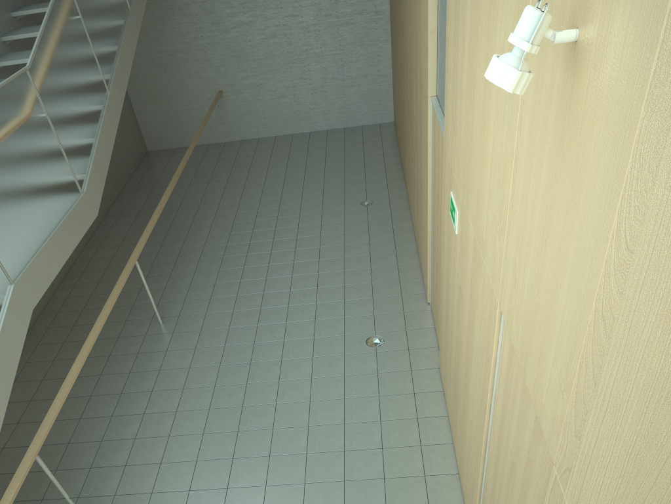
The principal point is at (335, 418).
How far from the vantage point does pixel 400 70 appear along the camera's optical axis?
25.4 feet

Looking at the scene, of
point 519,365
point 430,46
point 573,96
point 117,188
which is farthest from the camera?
point 117,188

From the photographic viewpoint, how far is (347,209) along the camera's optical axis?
7932 mm

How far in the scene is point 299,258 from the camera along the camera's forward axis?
7107 millimetres

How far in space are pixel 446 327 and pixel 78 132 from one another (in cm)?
381

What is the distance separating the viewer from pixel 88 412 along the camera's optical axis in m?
5.46

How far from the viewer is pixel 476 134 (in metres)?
2.75

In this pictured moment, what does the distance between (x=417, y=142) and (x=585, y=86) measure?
196 inches

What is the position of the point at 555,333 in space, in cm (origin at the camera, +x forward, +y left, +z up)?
(173, -68, 26)

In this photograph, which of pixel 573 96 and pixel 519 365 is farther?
pixel 519 365

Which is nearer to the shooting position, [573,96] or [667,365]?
[667,365]

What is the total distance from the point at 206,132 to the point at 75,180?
6.29 m

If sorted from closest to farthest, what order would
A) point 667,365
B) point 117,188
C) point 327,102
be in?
point 667,365, point 117,188, point 327,102

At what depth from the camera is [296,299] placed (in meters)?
6.44

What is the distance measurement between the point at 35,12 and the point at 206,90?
356cm

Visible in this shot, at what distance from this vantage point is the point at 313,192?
8.46 m

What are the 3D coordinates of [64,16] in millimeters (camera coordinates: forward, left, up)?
(5010, 2439, 3620)

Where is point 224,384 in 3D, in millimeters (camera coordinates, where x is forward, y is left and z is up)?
(5529, 1103, 344)

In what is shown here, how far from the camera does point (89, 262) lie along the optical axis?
7.69 metres

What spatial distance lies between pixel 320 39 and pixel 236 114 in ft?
6.38

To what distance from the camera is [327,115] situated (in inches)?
400

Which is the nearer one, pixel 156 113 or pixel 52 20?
pixel 52 20

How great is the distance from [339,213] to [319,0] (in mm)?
3986
